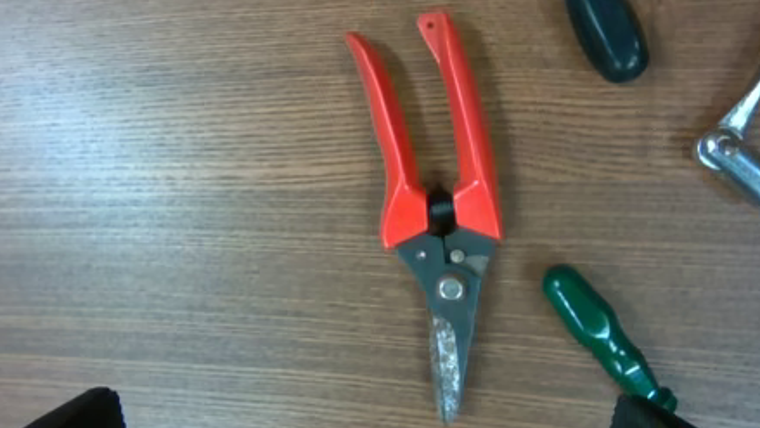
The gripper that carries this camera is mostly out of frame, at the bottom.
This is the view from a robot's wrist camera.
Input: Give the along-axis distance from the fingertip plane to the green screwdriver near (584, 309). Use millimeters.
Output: 115
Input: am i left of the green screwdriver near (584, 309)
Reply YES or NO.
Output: YES
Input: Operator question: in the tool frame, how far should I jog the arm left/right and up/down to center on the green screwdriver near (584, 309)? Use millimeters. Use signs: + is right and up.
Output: [86, -56]
